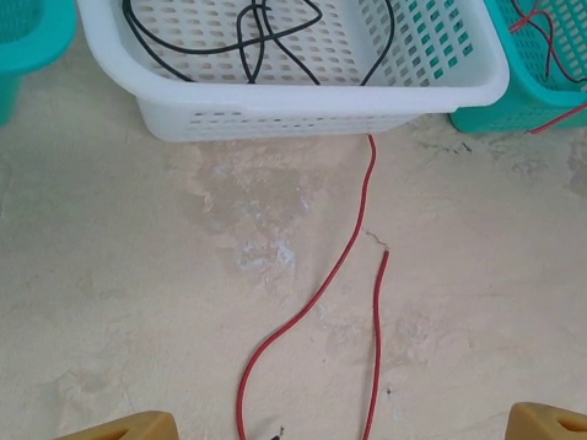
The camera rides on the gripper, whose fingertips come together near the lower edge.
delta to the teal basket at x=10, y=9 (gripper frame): 0.177 m left / 0.078 m up / 0.216 m forward
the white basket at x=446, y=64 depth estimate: 0.357 m
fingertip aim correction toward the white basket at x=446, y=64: 0.081 m right / 0.042 m up
